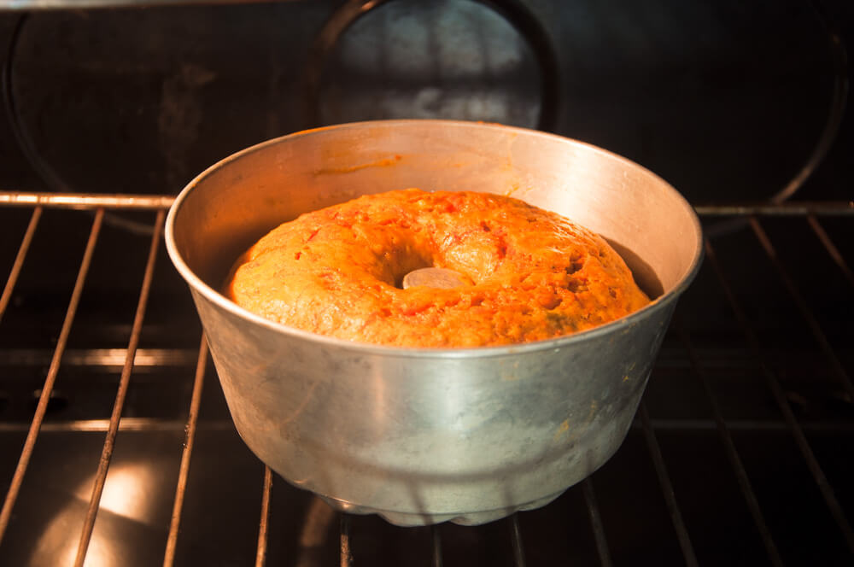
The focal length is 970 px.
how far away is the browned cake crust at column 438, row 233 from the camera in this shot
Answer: 524 millimetres
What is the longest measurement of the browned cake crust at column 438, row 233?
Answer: 197 millimetres
